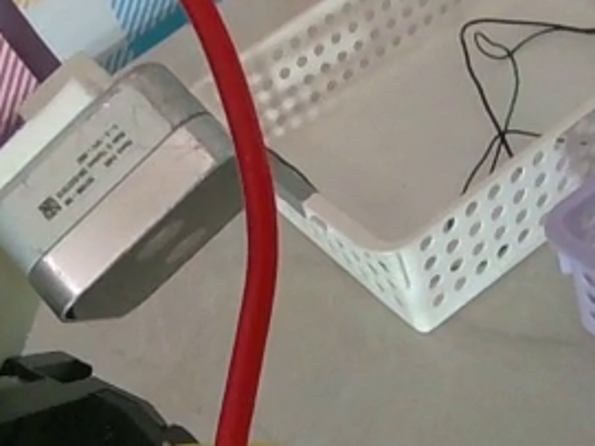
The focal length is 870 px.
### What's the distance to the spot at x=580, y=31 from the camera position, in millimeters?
601mm.

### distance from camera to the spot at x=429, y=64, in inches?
24.6in.

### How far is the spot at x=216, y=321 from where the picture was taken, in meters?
0.522m.

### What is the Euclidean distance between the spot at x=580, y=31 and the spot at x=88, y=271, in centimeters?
53.1cm.

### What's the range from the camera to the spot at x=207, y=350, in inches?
20.0in.

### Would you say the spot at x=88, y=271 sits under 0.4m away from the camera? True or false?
True.

